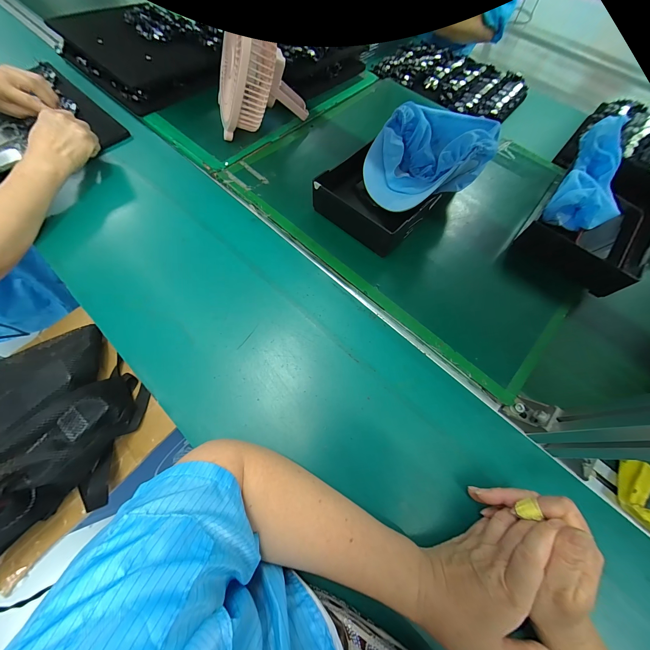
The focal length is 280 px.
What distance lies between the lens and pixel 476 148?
1.188 ft

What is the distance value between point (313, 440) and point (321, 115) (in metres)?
0.642

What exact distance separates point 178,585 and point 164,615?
0.017m

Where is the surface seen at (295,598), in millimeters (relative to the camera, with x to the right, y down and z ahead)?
(-25, 237, 239)

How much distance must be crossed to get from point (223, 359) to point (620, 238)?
2.348ft

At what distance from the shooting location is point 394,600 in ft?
0.800

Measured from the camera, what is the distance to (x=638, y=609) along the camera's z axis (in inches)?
11.32

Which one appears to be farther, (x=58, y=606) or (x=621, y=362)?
(x=621, y=362)

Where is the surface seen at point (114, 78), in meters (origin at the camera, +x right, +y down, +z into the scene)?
(-0.428, -0.501, 0.560)

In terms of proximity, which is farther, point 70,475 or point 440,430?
point 70,475

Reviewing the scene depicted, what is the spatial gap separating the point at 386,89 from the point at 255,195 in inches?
17.12

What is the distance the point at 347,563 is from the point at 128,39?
0.974 metres

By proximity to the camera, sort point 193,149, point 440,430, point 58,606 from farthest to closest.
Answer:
point 193,149 → point 440,430 → point 58,606

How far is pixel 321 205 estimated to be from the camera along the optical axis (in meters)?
0.462

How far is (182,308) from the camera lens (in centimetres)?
41.4

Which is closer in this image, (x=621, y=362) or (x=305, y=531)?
(x=305, y=531)

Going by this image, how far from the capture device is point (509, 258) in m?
0.452

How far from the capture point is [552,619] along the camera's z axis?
227 millimetres

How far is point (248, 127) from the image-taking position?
20.87 inches

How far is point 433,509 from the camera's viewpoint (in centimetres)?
31.9

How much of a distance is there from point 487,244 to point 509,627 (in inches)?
18.77

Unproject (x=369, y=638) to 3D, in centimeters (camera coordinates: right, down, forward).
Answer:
(3.7, 25.9, 22.8)

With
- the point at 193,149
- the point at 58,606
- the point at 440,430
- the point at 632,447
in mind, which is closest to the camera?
the point at 58,606
